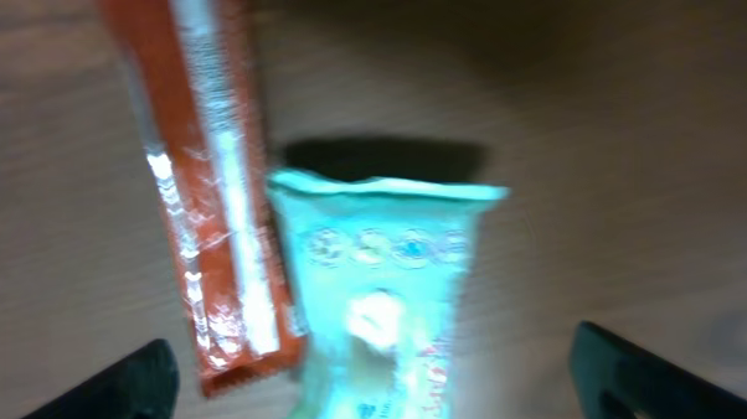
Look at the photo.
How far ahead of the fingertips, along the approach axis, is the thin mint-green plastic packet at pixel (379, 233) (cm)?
Approximately 5.7 centimetres.

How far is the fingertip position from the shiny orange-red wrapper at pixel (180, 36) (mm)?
It measures 115 millimetres.

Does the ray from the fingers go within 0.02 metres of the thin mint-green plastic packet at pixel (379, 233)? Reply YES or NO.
YES

